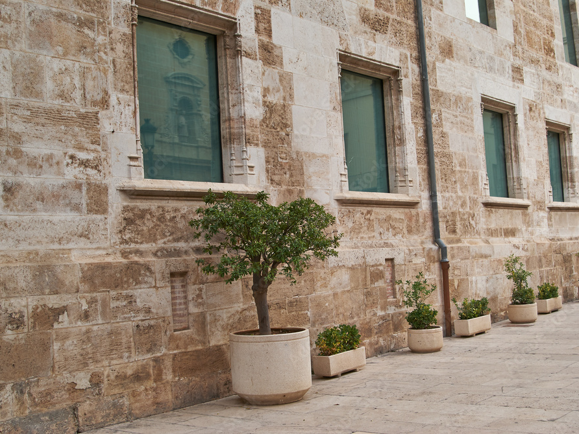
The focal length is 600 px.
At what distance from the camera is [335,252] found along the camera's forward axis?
6247mm

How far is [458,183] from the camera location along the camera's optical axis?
1018cm

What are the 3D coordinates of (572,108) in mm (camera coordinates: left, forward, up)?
(-6512, 14026, 2493)

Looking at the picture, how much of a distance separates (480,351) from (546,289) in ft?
14.0

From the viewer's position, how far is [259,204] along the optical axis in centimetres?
674

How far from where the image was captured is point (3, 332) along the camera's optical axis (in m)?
4.77

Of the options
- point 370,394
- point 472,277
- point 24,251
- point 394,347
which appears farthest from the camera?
point 472,277

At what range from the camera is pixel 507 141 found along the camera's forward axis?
39.5 ft

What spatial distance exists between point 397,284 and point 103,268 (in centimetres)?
450

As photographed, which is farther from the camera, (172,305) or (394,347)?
(394,347)

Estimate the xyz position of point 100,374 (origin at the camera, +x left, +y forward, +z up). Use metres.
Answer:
(1.67, 5.31, -1.40)

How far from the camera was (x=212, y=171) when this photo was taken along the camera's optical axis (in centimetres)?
688

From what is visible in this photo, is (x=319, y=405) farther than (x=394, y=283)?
No

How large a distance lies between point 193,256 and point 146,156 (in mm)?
1148

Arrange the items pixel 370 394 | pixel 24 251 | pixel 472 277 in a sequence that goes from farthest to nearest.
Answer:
pixel 472 277 > pixel 370 394 > pixel 24 251

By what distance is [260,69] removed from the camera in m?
7.17

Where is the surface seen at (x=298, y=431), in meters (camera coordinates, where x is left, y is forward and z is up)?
(-0.07, 4.80, -1.71)

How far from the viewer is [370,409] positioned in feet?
17.7

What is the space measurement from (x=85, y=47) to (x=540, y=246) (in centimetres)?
977

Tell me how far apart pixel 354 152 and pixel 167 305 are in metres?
3.99

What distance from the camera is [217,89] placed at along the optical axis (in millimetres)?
7029

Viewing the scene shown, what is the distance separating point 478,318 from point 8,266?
23.1ft

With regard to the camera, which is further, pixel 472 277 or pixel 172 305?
pixel 472 277
